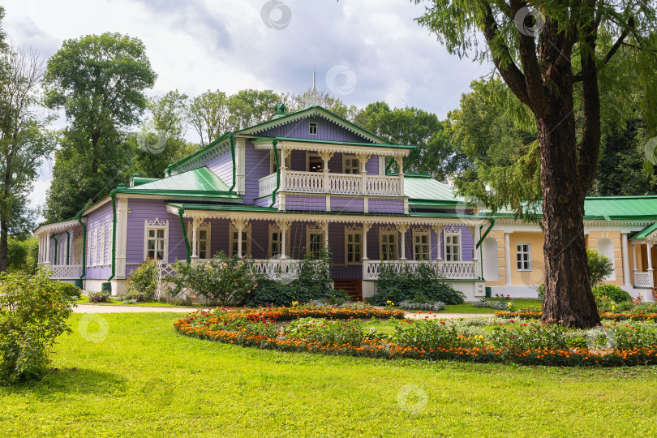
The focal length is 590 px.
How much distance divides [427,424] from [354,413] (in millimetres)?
728

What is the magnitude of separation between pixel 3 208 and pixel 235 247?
17.4m

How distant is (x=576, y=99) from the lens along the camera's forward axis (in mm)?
14141

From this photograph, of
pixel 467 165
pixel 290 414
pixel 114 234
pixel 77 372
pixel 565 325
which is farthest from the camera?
pixel 467 165

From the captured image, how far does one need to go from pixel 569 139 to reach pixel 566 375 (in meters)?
5.58

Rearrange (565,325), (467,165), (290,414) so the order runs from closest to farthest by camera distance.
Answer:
(290,414)
(565,325)
(467,165)

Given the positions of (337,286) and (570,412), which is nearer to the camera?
(570,412)

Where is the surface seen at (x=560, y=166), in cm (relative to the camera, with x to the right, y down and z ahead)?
(455, -103, 1156)

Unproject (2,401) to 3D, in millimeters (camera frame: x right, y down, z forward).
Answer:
(-3309, 1859, 5980)

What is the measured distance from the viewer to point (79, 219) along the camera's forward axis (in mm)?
26656

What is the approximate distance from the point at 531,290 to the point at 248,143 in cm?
1449

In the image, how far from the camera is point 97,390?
21.3 feet

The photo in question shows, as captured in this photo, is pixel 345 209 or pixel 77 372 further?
pixel 345 209

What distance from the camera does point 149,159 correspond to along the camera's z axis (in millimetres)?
42125

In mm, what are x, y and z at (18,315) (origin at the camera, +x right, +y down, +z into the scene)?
(-3705, 1148, 7027)

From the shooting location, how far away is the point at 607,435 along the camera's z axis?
5.31 metres

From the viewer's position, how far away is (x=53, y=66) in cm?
3709

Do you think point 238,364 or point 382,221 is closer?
point 238,364

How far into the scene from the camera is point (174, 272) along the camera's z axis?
19469mm

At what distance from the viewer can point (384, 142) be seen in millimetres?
24828

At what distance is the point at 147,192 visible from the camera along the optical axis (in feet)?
70.3

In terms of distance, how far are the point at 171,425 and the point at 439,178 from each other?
151 feet

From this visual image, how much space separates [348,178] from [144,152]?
24.3 m
